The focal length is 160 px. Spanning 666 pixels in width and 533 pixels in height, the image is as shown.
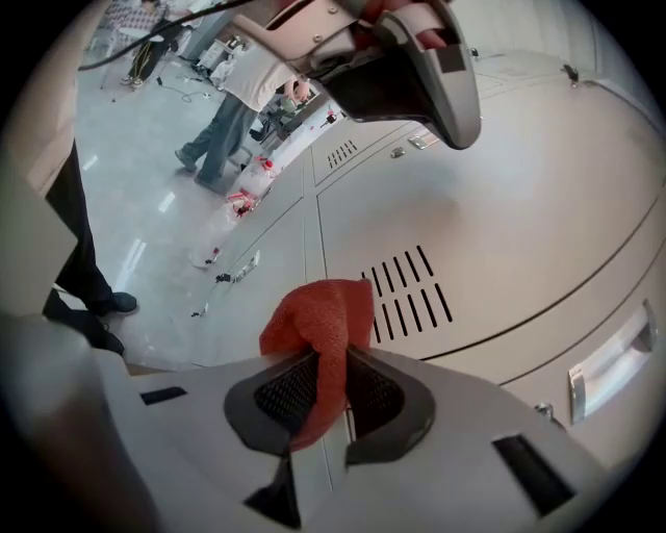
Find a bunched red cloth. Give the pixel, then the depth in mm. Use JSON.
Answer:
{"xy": [316, 322], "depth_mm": 100}

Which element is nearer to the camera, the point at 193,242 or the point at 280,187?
the point at 280,187

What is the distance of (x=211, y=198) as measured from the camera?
1.165 metres

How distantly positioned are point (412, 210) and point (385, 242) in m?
0.041

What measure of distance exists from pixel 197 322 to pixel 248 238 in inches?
20.79

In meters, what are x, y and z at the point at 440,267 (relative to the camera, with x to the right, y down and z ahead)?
(0.081, 0.000, 0.106)

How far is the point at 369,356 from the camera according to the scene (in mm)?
83

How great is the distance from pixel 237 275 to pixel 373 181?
1.234 feet

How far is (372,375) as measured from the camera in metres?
0.067

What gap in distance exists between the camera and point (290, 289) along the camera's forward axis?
205 millimetres

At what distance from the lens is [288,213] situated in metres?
0.302

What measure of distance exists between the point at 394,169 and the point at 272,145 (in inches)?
97.25

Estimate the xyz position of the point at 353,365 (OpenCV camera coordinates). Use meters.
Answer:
(0.012, 0.060, 0.085)

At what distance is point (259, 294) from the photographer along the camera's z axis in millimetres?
258

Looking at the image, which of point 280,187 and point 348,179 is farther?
point 280,187

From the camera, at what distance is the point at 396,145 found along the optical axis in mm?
187

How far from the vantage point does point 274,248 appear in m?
0.284

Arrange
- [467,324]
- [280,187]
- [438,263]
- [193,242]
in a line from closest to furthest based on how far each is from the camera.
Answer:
[467,324] → [438,263] → [280,187] → [193,242]
